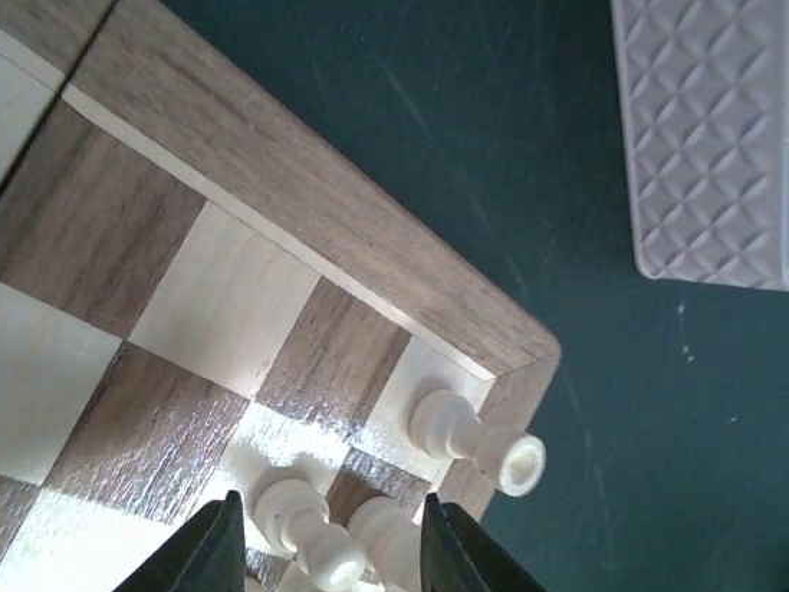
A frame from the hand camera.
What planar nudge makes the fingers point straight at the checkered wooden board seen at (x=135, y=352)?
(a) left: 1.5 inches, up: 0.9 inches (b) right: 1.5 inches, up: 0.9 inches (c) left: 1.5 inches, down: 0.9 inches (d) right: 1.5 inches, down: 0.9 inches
a
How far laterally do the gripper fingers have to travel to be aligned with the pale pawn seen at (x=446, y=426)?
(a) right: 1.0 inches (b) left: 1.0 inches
a
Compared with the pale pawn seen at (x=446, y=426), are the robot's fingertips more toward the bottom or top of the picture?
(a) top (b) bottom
b
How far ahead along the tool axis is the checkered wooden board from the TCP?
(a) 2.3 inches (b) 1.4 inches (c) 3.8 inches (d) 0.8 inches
d
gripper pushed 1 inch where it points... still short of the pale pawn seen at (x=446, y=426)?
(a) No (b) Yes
b
